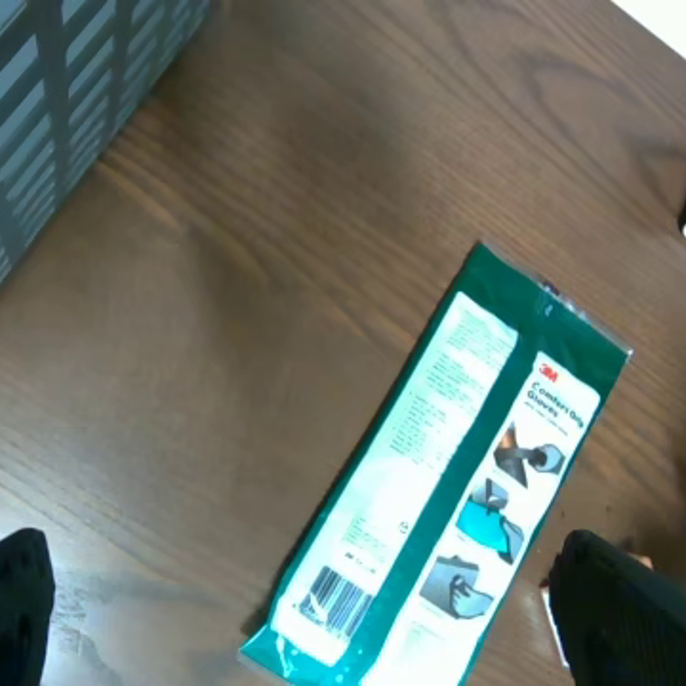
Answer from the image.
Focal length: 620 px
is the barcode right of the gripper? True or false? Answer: true
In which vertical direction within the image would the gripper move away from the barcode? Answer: up
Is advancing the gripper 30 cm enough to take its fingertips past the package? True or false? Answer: true
